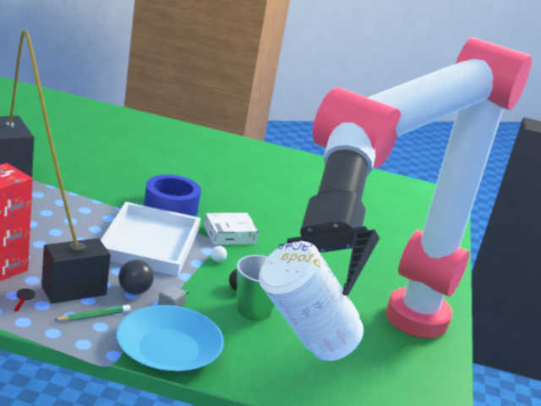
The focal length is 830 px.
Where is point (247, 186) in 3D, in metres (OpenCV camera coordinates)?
(-0.049, -0.035, 1.766)

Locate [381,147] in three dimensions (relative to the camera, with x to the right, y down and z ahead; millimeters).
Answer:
(144, -72, 1077)

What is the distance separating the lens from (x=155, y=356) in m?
1.202

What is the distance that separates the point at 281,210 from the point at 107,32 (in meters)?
2.601

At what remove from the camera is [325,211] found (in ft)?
3.176

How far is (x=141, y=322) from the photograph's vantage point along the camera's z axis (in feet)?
4.109

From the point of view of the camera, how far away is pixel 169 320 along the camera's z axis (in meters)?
1.274

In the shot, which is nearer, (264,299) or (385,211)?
(264,299)

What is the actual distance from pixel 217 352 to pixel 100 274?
23.4 centimetres

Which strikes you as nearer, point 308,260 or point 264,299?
point 308,260

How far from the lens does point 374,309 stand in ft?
4.666

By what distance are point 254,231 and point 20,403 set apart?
1163mm

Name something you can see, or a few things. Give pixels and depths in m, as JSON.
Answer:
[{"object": "cup", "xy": [251, 290], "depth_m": 1.299}, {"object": "ball", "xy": [136, 277], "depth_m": 1.305}]

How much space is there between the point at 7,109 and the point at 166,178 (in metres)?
0.516

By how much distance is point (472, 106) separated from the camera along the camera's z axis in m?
1.214

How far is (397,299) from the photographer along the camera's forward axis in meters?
1.398

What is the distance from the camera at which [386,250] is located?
1619mm

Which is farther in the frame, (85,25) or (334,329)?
(85,25)
